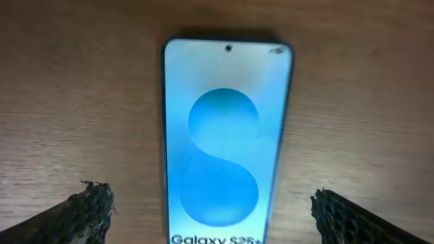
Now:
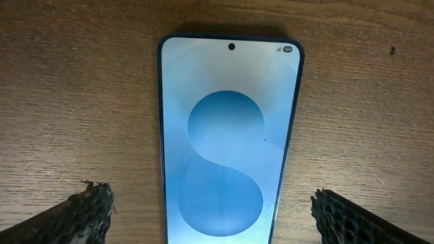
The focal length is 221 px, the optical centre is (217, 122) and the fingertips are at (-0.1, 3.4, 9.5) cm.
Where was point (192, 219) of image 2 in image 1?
[192, 209]
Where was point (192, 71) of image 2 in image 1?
[192, 70]
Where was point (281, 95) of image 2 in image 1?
[273, 93]
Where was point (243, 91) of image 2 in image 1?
[239, 88]
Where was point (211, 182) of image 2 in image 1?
[210, 174]
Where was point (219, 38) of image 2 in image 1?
[217, 40]
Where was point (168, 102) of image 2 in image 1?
[171, 99]
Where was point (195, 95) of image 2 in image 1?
[195, 92]
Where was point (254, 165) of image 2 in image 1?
[250, 159]
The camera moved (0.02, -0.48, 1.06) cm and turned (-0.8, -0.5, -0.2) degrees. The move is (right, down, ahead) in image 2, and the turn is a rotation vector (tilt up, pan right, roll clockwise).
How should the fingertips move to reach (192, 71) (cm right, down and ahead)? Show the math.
Match in image 1: (192, 70)
Lens distortion: small
Corrected for the turn = (192, 70) rotated by (0.8, 0.5, 0.2) degrees = (194, 67)
Shift in y = 67 − 71 = -4 px, too small to triangulate
Estimated depth ≈ 11.7 cm
Right of the camera = (x − centre x) × depth / focal length = (192 − 217) × 11.7 / 221 = -1.3 cm
Down from the camera = (y − centre y) × depth / focal length = (71 − 122) × 11.7 / 221 = -2.7 cm
From the fingertips = (right, down, depth) − fingertips = (-1.3, -2.7, 11.7) − (-0.1, 3.4, 9.5) = (-1.2, -6.1, 2.2) cm
If I closed now, would that point be between the fingertips? no
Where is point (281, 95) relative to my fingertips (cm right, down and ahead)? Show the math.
Match in image 1: (273, 93)
Lens distortion: small
Corrected for the turn = (273, 93) rotated by (0.8, 0.5, 0.2) degrees = (275, 90)
Shift in x = 275 − 281 = -6 px, too small to triangulate
Estimated depth ≈ 12.2 cm
Right of the camera = (x − centre x) × depth / focal length = (281 − 217) × 12.2 / 221 = 3.5 cm
Down from the camera = (y − centre y) × depth / focal length = (95 − 122) × 12.2 / 221 = -1.5 cm
From the fingertips = (right, down, depth) − fingertips = (3.5, -1.5, 12.2) − (-0.1, 3.4, 9.5) = (3.6, -4.9, 2.7) cm
If I closed now, would that point be between the fingertips? no
